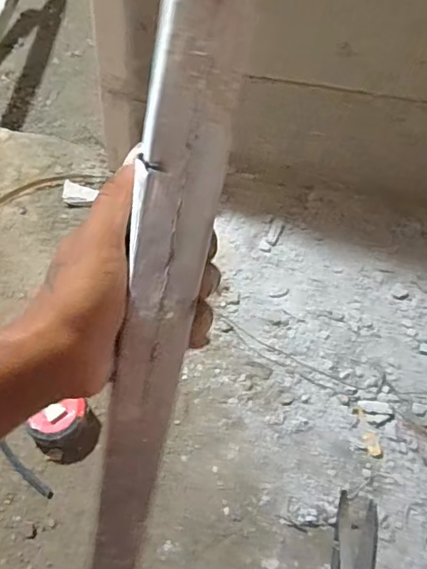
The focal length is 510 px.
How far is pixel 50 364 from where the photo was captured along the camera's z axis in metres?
0.247

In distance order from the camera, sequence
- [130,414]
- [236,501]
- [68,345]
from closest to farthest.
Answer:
[68,345]
[130,414]
[236,501]

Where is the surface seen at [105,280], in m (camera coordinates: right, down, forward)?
(-0.053, -0.001, 0.245)

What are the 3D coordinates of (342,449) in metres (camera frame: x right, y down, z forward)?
(0.151, 0.199, 0.621)

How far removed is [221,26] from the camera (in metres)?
0.210

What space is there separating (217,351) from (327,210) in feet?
0.941

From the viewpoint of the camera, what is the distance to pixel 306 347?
2.250ft

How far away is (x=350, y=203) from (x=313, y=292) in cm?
15.7

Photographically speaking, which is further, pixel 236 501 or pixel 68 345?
pixel 236 501

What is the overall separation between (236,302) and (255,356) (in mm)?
83

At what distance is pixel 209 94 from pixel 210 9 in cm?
3.0

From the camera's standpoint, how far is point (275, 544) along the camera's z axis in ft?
1.833

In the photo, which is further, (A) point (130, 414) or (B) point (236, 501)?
(B) point (236, 501)

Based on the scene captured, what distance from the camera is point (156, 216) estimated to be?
24.0cm

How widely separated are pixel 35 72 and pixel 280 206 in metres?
0.661

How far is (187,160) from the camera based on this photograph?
23.1 cm

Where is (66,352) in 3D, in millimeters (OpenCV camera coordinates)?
(-74, 35, 248)

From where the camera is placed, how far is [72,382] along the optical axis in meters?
0.263

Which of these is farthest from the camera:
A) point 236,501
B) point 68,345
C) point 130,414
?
point 236,501

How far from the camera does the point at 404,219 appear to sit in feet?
2.640

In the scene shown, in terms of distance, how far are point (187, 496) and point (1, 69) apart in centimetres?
96.7

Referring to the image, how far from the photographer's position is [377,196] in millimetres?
796
